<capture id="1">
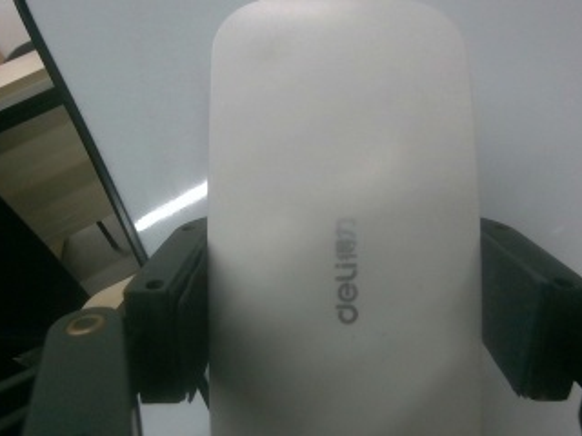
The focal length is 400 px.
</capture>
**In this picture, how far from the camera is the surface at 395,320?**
Approx. 85 mm.

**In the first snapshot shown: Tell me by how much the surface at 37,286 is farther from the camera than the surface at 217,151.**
Approx. 1041 mm.

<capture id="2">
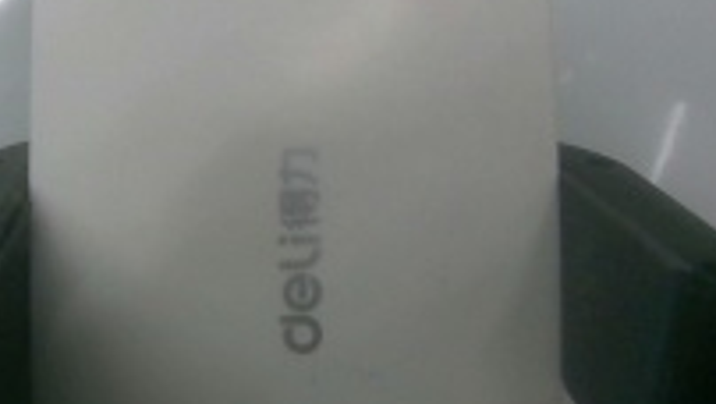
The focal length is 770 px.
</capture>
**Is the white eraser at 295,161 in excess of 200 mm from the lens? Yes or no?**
No.

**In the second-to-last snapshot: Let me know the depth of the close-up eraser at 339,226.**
Approx. 86 mm.

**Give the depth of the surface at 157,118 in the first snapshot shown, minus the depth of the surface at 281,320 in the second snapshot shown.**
29 mm.

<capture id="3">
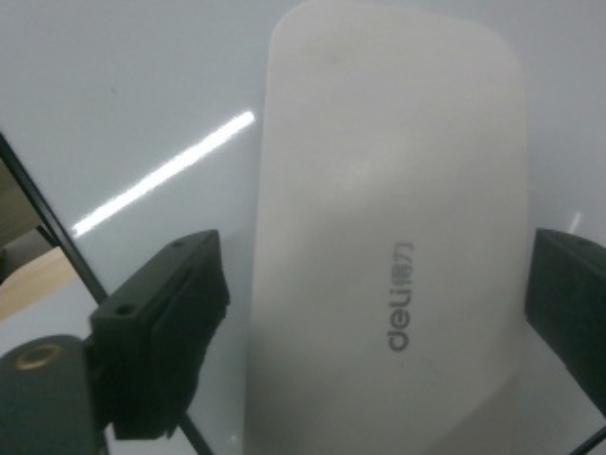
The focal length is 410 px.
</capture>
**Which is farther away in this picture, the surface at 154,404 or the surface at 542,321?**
The surface at 542,321.

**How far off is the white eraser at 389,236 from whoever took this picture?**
Approx. 88 mm.

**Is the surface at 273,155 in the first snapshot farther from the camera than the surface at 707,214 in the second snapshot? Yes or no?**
No.

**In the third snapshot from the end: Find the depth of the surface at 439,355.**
Approx. 85 mm.

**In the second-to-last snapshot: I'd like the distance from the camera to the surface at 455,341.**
Approx. 93 mm.

